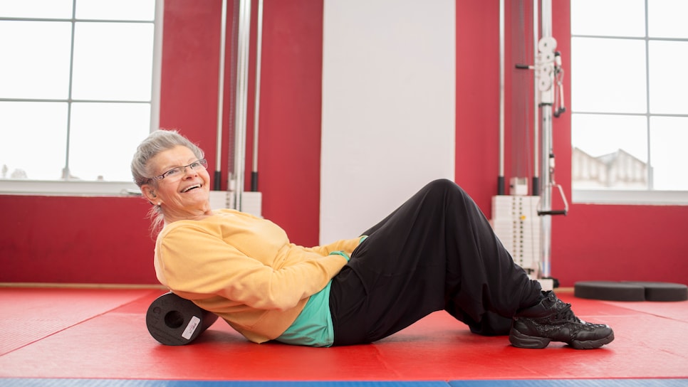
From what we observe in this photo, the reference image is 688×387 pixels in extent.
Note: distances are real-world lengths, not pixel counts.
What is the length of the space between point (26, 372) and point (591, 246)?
3834 mm

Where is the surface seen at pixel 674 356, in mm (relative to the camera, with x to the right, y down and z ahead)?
(1026, 508, 1768)

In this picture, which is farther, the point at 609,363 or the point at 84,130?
the point at 84,130

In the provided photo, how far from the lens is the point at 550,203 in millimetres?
3738

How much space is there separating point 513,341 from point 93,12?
4062 mm

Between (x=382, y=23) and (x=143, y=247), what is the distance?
7.65 ft

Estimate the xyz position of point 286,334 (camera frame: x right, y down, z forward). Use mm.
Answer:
(-194, 477, 1929)

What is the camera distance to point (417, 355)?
5.90 ft

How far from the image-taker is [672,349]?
189 centimetres

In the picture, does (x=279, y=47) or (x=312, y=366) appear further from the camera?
(x=279, y=47)

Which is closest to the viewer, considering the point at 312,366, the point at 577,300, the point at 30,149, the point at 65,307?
the point at 312,366

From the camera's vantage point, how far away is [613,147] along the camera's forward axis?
14.7 ft

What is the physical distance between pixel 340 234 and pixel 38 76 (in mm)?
2716

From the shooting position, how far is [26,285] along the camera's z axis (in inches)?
162

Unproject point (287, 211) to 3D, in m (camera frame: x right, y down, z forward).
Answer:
(-0.41, 0.13, 4.15)

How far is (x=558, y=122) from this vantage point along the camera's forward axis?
4266 millimetres

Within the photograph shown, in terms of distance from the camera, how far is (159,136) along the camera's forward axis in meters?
1.95

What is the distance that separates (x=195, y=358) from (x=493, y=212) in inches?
112

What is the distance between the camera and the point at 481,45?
4.25 metres

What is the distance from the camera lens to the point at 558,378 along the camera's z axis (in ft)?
4.84

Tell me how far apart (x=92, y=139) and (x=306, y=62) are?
1.75 meters

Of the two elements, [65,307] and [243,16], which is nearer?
[65,307]

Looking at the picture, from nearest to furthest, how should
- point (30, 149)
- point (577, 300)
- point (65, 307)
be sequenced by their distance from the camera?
point (65, 307), point (577, 300), point (30, 149)
